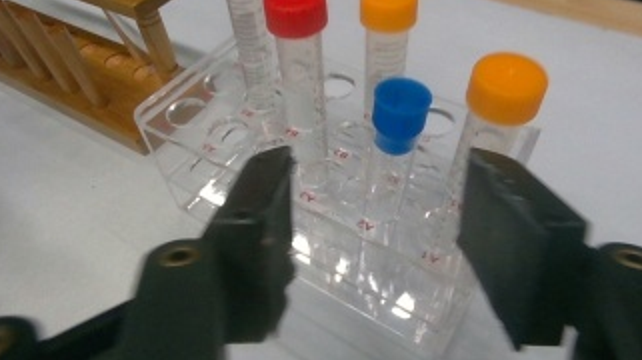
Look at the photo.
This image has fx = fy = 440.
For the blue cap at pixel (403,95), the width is 0.014 m.
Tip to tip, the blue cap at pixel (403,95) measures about 0.022 m.
